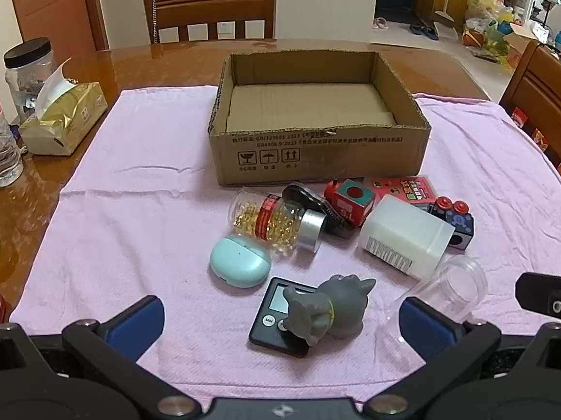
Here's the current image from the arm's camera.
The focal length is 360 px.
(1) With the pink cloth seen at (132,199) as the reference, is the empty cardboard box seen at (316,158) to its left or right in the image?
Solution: right
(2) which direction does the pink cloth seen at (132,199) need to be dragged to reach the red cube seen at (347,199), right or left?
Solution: right
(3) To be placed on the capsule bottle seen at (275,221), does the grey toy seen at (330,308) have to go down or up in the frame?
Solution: up
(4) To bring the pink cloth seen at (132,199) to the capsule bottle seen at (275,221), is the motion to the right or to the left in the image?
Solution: right
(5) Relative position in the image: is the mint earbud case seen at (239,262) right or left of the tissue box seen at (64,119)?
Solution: right
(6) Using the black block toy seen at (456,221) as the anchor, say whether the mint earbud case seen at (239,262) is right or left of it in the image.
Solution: left
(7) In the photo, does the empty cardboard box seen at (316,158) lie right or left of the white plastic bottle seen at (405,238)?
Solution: left
